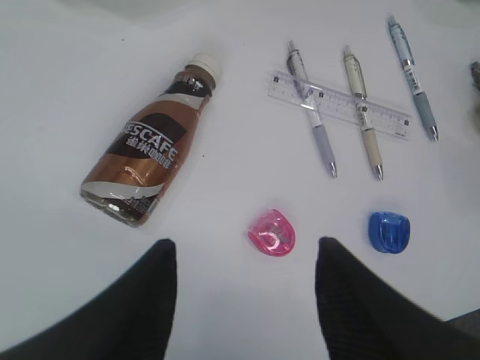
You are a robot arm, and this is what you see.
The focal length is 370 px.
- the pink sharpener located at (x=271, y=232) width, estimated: 1.6 in
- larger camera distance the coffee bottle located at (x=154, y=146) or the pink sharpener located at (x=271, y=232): the pink sharpener
